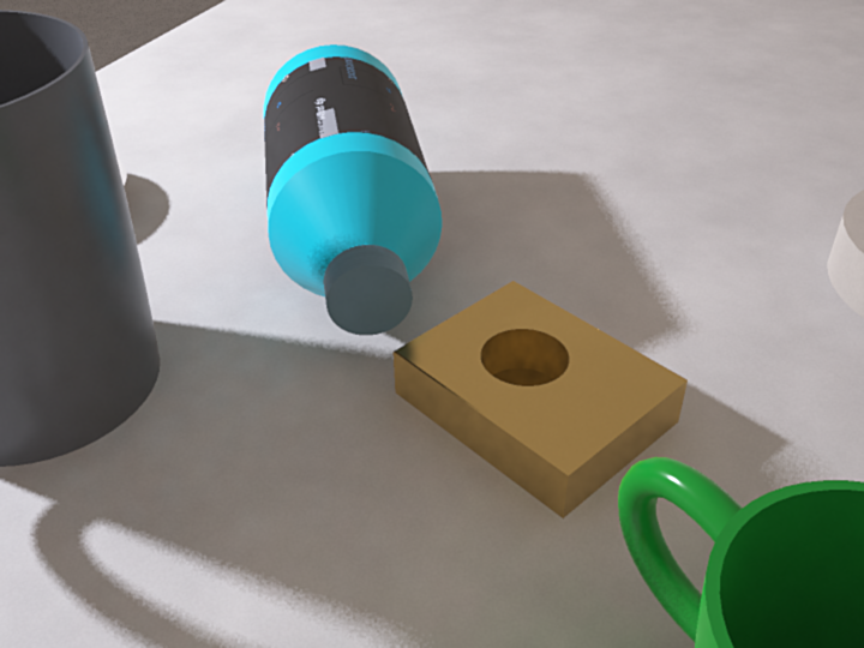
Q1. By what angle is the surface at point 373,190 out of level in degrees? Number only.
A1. 37

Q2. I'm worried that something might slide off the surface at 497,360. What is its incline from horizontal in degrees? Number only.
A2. 90

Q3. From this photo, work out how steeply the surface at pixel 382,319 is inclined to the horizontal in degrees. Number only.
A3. 90

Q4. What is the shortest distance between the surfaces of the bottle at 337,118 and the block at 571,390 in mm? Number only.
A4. 8

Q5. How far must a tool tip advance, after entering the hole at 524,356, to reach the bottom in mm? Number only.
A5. 19

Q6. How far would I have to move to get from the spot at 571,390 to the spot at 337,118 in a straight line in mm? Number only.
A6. 141

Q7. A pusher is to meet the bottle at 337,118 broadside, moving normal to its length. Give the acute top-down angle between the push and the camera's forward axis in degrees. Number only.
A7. 81

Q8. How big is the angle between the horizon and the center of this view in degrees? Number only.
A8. 38

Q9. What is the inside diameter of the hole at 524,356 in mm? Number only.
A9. 30

